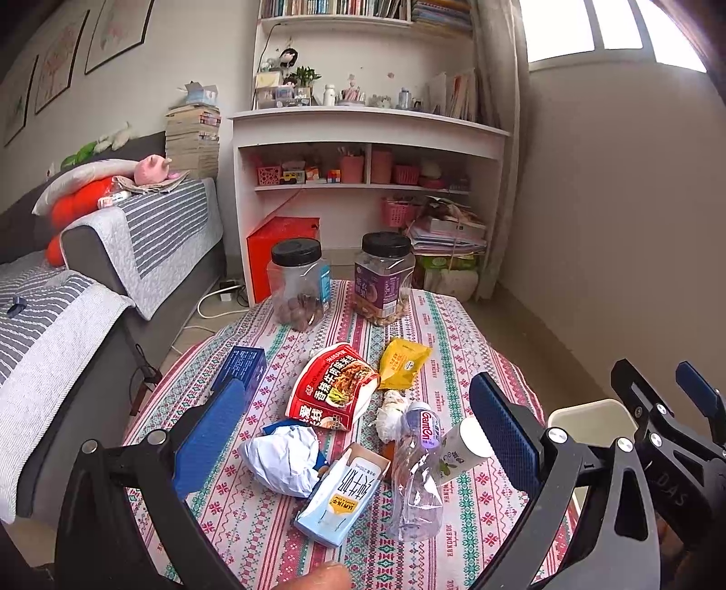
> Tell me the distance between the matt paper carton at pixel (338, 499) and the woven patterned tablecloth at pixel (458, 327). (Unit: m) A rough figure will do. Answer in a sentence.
The woven patterned tablecloth at pixel (458, 327) lies at a distance from the matt paper carton at pixel (338, 499) of about 0.42 metres.
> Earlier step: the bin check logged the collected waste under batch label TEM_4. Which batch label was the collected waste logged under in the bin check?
The collected waste was logged under batch label TEM_4.
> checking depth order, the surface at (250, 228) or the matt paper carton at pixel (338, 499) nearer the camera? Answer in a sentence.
Between the matt paper carton at pixel (338, 499) and the surface at (250, 228), the nearer to the camera turns out to be the matt paper carton at pixel (338, 499).
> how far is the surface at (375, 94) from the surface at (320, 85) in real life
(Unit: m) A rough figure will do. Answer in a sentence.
Measured in 3D, the distance from the surface at (320, 85) to the surface at (375, 94) is 0.27 metres.
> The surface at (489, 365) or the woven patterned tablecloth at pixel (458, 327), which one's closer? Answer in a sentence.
Between the woven patterned tablecloth at pixel (458, 327) and the surface at (489, 365), the one that comes first in depth is the surface at (489, 365).
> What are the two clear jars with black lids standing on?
They are standing on the table covered with a patterned cloth.
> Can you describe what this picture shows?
A robot with dark gripper arms faces a cloth-covered table holding litter such as a plastic bottle, a red food cup, small boxes and crumpled paper, with two jars at the back, a sofa on the left and a white shelf unit behind.
